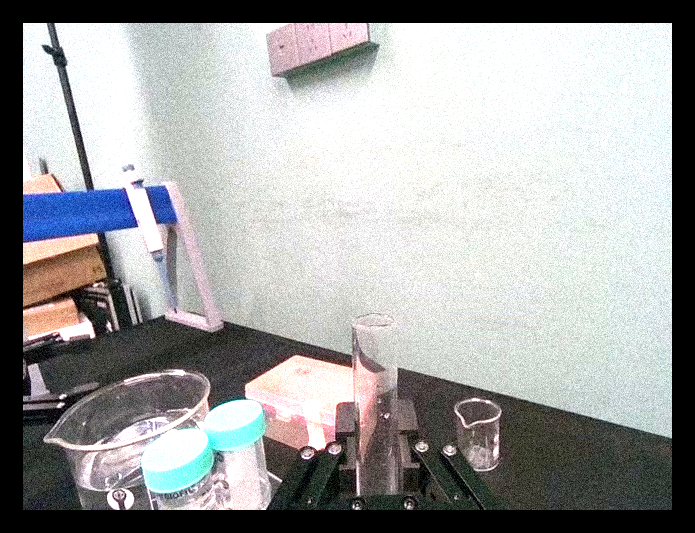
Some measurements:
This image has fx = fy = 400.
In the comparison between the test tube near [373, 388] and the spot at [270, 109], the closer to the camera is the test tube near [373, 388].
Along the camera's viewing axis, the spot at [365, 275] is 90.2 centimetres out.
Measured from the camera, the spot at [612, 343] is 62.4 centimetres away.
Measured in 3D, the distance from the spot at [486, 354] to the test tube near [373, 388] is 67.0 centimetres.
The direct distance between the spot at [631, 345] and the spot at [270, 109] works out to 87.2 centimetres.
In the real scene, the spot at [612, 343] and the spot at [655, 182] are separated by 24.8 centimetres, point to point.
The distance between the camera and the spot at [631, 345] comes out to 60.8 centimetres.
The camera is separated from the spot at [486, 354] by 76.3 centimetres.
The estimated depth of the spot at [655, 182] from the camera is 54.5 centimetres.
